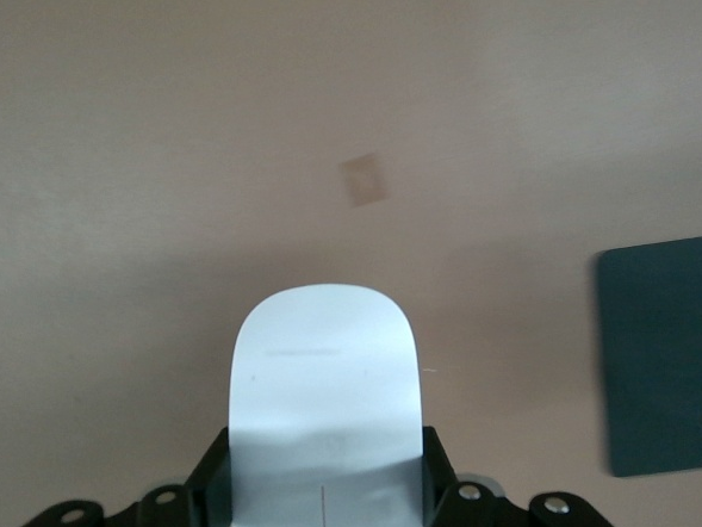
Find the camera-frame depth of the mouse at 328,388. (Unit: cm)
14.8cm
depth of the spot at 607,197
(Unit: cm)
29.1cm
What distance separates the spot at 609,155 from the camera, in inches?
11.3in
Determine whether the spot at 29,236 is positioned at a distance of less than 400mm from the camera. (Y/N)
Y
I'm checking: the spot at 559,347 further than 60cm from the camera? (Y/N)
N
